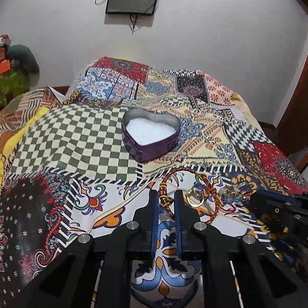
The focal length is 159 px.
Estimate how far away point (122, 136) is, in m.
0.251
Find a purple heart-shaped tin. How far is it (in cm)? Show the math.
Location: (151, 137)
Edges: (122, 132), (176, 142)
Apparent size = √((176 − 122)² + (142 − 132)²) = 55 px
Physical size ≈ 8.9 cm
Distance = focal length × physical size / apparent size = 159 × 8.9 / 55 = 25.7 cm
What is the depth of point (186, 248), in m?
0.066
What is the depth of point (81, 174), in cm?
18.6
